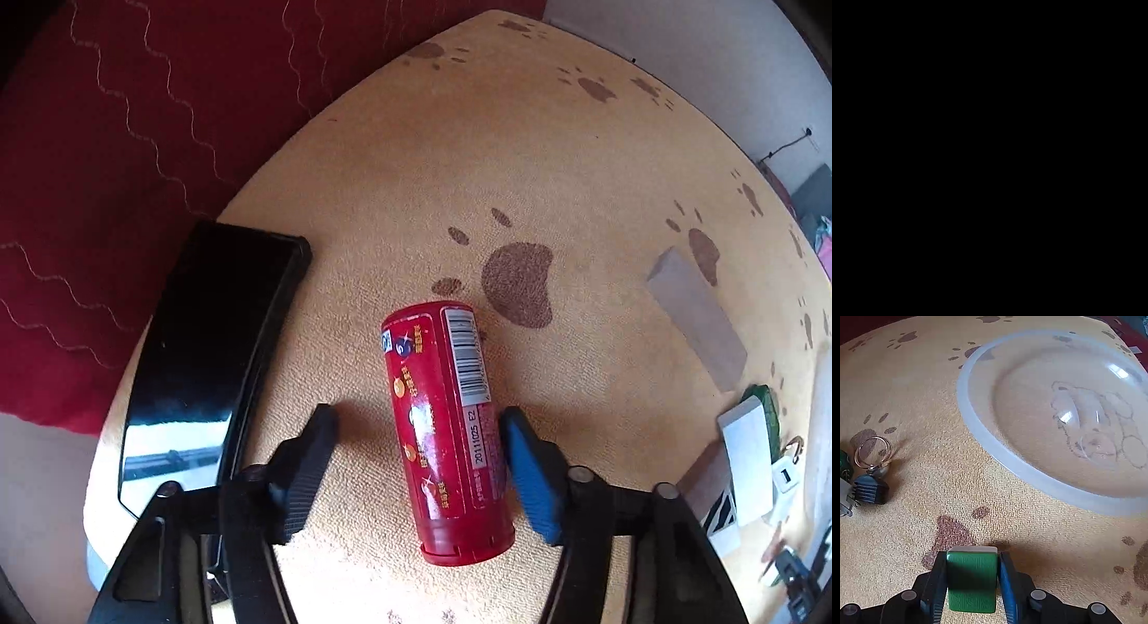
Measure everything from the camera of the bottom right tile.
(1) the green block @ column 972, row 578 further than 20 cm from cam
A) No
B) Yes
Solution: A)
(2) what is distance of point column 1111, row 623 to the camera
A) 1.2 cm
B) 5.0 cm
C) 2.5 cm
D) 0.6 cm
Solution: B)
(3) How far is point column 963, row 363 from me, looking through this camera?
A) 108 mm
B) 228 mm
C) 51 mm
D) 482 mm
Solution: B)
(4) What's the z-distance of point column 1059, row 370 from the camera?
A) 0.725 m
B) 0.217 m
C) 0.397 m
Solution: B)
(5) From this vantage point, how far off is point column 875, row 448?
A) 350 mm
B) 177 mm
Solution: B)
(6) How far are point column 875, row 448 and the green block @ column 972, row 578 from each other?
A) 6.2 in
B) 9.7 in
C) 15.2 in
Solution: A)
